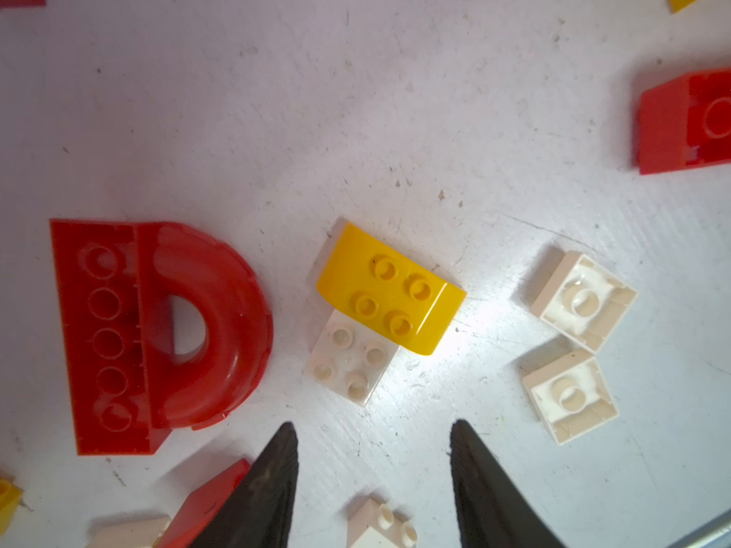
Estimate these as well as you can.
Q1. Moving from the yellow brick seen at (374, 284) to the white lego seen at (585, 299), does the horizontal pixel coordinate increase?
A1. yes

Q2. Pushing the white lego seen at (585, 299) over toward the yellow brick seen at (374, 284): left or right, camera view?
A2. left

